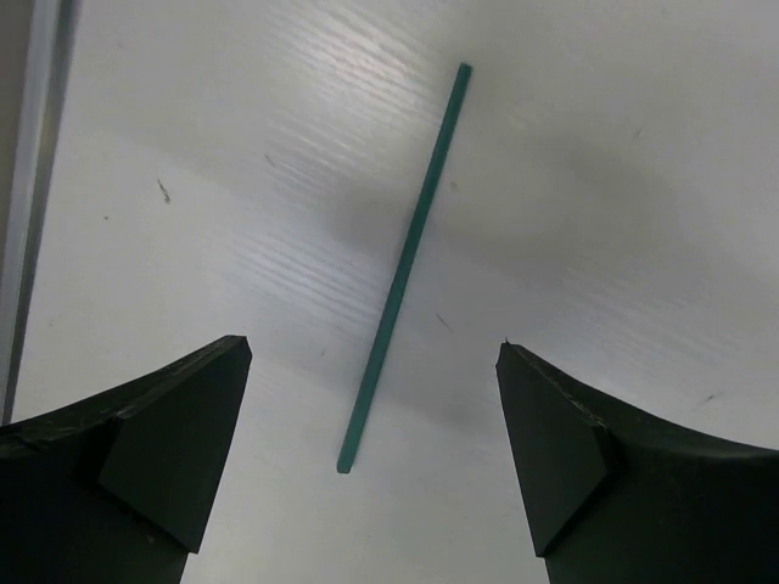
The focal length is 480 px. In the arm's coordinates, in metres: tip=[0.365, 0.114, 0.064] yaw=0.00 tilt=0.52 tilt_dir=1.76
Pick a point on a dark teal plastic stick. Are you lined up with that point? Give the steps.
Dark teal plastic stick: at (380, 347)
Where the gripper would land: (389, 290)
Offset right in the image: about -0.004 m
Offset up in the image: about -0.027 m
Image right, in the arm's axes = (cos(yaw), sin(yaw)) = (cos(0.00), sin(0.00)) = (1.000, 0.000)
Image up, in the arm's axes = (-sin(yaw), cos(yaw)) = (0.000, 1.000)
Move = offset right * image right + offset up * image up = -0.004 * (1.000, 0.000) + (-0.027) * (0.000, 1.000) = (-0.004, -0.027) m
Goal = tip + move = (0.365, 0.114) + (-0.004, -0.027) = (0.361, 0.087) m
Distance to move = sqrt((-0.004)^2 + (-0.027)^2) = 0.027 m
Lined up (within 0.02 m)? 0.027 >= 0.02, so no
